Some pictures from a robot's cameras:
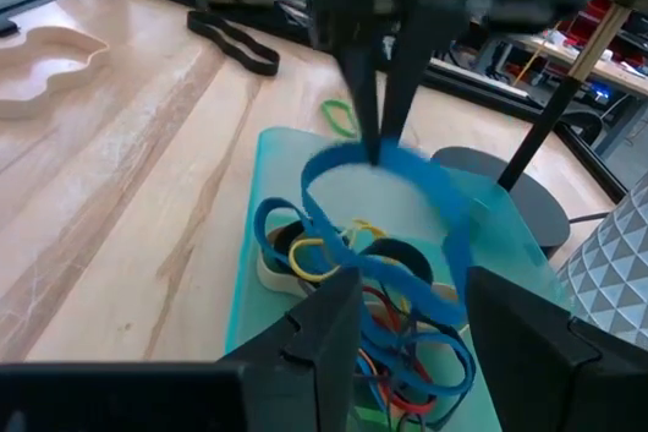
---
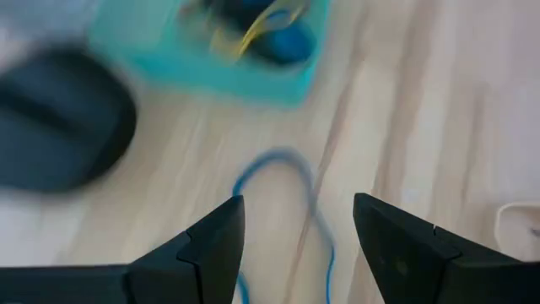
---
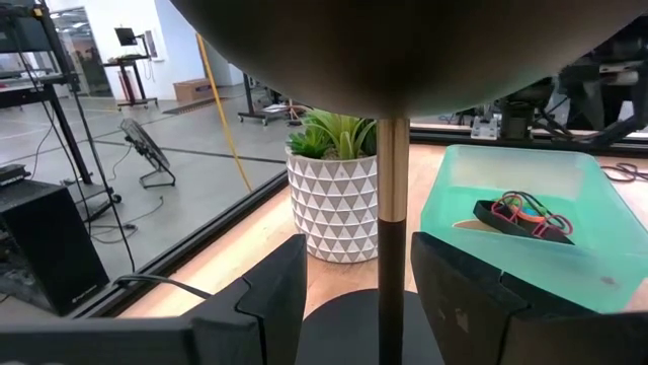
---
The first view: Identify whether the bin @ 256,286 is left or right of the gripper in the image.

left

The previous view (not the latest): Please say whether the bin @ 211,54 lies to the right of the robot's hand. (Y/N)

N

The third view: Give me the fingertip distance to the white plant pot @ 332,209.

24.8cm

